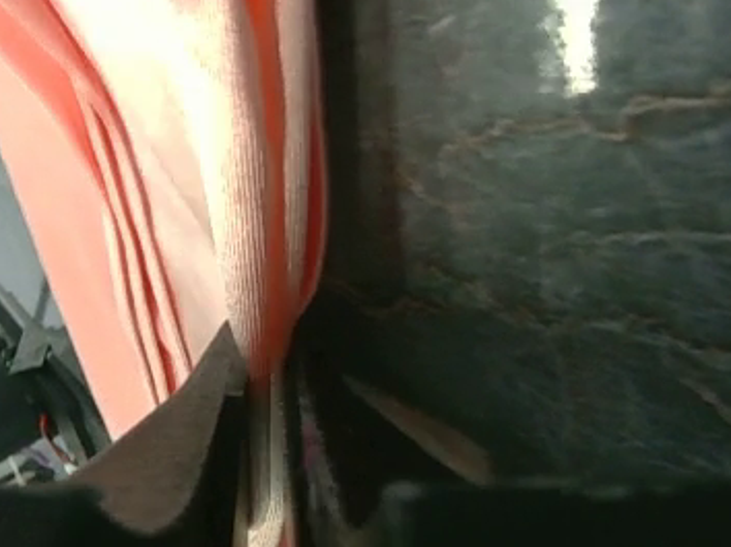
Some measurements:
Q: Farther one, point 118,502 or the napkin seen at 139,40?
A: napkin seen at 139,40
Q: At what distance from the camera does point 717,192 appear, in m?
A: 0.07
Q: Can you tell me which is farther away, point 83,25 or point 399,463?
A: point 83,25
